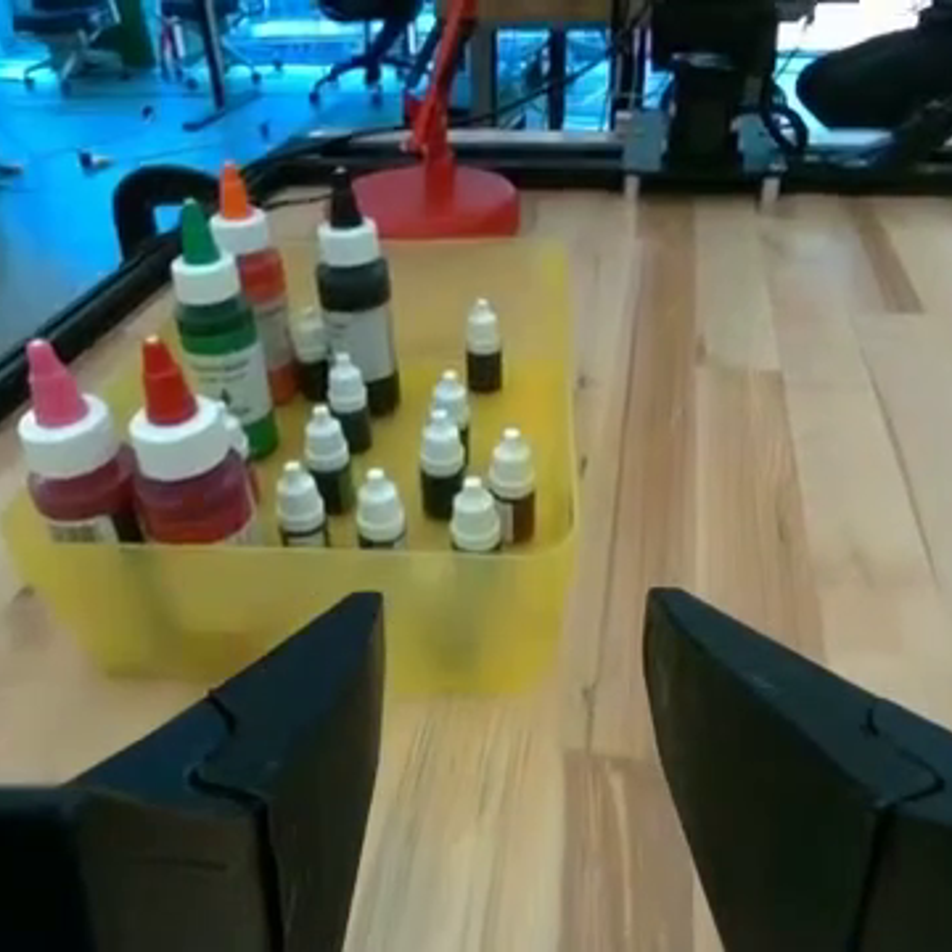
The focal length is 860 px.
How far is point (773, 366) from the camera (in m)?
0.455
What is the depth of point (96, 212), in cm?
332.0
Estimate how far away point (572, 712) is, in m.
0.278
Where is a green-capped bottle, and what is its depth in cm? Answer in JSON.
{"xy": [215, 318], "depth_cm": 36.1}
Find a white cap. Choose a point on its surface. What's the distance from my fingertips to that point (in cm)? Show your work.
Where the fingertips would meet: pixel (522, 634), depth: about 11.0 cm
White cap: pixel (70, 450), depth: about 25.1 cm
Forward = object depth - fingertip depth = 25.1 - 11.0 = 14.1 cm
Right of the fingertips: about -12.0 cm
Down from the fingertips: about -2.9 cm
Distance = sqrt(forward^2 + right^2 + down^2) = sqrt(14.1^2 + (-12.0)^2 + (-2.9)^2) = 18.7 cm
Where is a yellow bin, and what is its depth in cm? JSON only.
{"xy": [175, 609], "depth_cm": 26.9}
